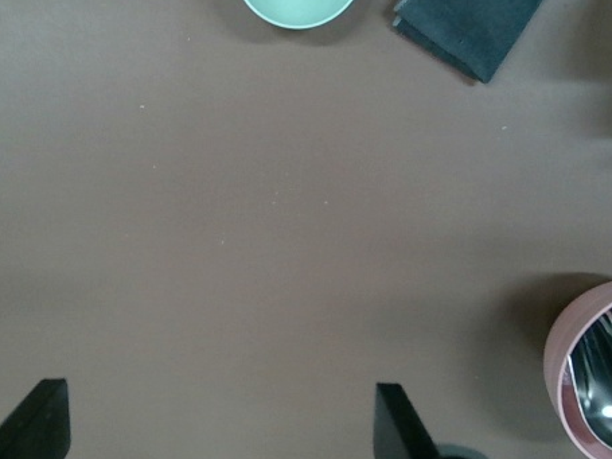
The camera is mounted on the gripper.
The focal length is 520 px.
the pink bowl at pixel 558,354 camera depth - 517 millimetres
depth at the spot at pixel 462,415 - 609 millimetres
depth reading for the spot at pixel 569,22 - 519 millimetres
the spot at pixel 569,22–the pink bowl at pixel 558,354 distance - 321 millimetres
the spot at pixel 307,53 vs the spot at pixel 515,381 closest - the spot at pixel 307,53
